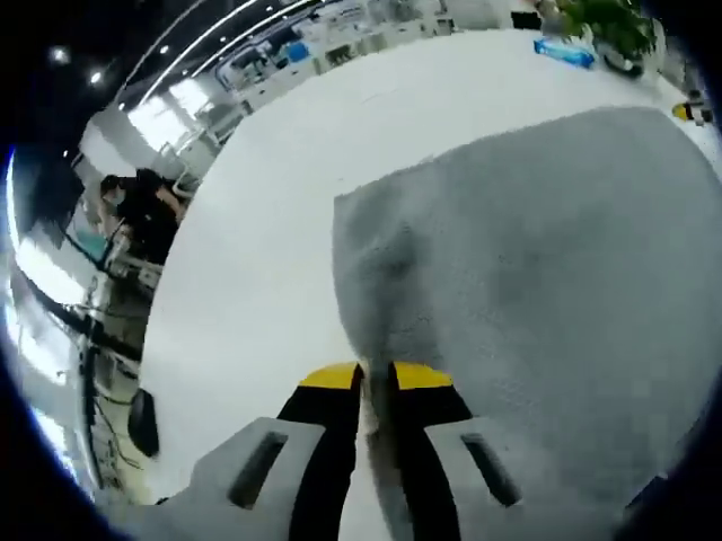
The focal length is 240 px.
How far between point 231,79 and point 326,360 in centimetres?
642.4

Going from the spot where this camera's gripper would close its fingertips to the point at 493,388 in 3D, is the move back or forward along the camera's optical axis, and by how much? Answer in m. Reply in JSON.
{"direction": "back", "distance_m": 0.033}

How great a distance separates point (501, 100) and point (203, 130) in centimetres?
296.2

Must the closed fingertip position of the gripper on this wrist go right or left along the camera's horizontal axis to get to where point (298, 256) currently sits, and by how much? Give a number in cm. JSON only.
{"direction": "left", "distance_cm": 6.3}

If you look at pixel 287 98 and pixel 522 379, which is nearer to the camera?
pixel 522 379

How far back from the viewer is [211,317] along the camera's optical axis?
0.712ft

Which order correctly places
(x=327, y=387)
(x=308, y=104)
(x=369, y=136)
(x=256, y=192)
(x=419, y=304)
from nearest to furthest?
(x=327, y=387)
(x=419, y=304)
(x=369, y=136)
(x=256, y=192)
(x=308, y=104)

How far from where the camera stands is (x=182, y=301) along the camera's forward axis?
0.26 meters

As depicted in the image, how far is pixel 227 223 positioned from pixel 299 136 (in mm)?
200

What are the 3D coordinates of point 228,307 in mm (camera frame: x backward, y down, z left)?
(-215, 46, 147)

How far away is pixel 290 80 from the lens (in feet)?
5.97

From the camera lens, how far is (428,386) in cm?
7.9

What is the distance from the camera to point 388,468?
9.8 centimetres

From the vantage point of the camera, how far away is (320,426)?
56mm

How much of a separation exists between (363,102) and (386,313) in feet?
1.30

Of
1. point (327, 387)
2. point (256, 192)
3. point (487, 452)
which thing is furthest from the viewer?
point (256, 192)

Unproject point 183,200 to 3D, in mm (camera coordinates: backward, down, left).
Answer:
(-1383, -483, 1442)

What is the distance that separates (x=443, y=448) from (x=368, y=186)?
22.1 centimetres

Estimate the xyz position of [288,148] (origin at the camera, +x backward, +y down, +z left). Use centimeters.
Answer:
(-36.4, -19.8, 14.2)

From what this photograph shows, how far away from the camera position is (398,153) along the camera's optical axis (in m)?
0.24

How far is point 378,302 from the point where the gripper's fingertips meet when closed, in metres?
0.03

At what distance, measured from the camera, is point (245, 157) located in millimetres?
451

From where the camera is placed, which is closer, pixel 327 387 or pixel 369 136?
pixel 327 387

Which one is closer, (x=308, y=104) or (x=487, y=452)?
(x=487, y=452)

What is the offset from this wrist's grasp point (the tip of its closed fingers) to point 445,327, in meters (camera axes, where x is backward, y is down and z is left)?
(0.007, -0.017, -0.041)

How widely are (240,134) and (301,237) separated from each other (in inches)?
27.21

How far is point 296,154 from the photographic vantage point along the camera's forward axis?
0.34 meters
